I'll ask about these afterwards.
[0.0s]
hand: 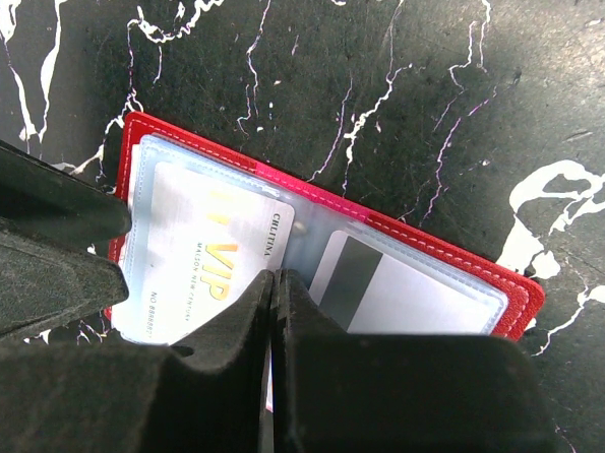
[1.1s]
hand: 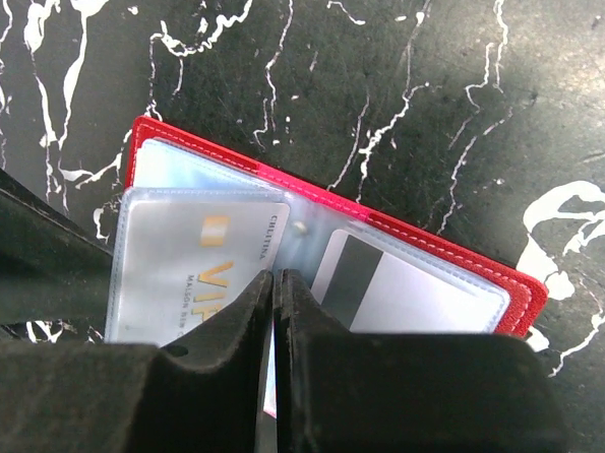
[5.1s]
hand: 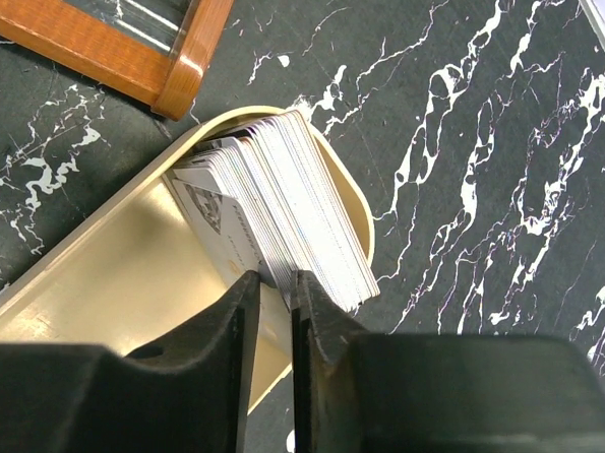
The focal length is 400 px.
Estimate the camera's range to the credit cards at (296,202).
5.4 inches

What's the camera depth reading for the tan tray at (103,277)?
6.8 inches

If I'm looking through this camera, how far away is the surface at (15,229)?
6.2 inches

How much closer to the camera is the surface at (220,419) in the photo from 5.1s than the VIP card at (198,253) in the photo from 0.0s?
3.7 inches

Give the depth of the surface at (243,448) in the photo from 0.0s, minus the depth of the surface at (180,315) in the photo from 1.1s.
-2.7 inches

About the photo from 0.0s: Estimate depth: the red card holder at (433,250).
5.1 inches

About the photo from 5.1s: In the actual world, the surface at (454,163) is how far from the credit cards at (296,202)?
6.5 inches

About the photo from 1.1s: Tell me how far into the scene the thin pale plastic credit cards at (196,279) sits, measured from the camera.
5.1 inches

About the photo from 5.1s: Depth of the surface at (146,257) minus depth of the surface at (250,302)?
2.5 inches

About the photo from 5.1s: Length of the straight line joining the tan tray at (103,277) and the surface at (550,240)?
12.9 inches

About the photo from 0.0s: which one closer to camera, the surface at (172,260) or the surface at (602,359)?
the surface at (602,359)

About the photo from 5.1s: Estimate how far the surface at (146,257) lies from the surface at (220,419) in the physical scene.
5.0 inches

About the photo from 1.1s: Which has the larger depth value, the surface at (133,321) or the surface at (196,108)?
the surface at (196,108)

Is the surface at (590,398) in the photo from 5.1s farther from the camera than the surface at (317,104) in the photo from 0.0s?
no

